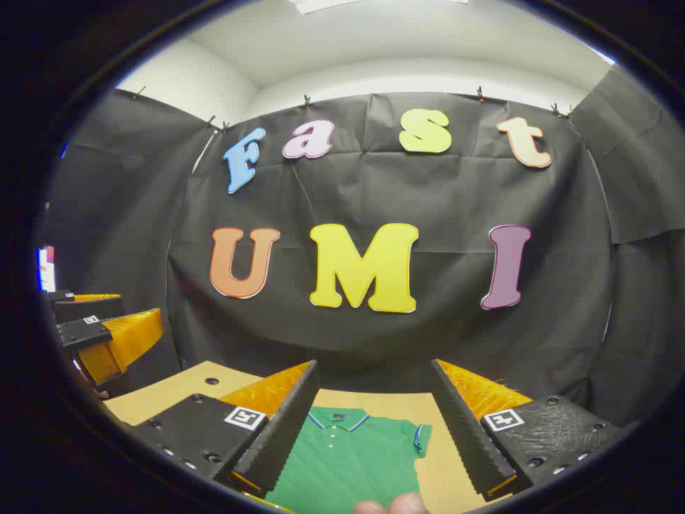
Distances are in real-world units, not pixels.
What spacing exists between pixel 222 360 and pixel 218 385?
246 mm

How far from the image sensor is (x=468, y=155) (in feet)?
2.28

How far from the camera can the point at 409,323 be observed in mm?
681

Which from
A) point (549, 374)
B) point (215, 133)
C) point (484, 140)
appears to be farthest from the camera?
point (215, 133)

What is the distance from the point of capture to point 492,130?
26.02 inches

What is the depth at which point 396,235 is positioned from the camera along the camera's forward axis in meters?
0.73

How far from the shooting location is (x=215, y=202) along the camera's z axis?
95.5 centimetres

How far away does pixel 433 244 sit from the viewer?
690 mm

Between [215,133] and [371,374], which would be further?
[215,133]

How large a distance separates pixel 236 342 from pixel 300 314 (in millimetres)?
352

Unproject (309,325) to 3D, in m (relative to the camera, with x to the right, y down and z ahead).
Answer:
(-0.121, 0.270, 0.761)

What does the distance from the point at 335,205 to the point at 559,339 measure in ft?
3.35

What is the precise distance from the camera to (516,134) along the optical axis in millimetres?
605

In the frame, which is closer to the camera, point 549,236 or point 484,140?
point 549,236

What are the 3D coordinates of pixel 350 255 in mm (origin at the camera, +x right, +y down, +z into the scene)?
(27, -4, 756)

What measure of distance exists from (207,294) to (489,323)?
3.629 ft

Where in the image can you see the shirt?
[347,457]

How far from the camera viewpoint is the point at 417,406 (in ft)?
1.86
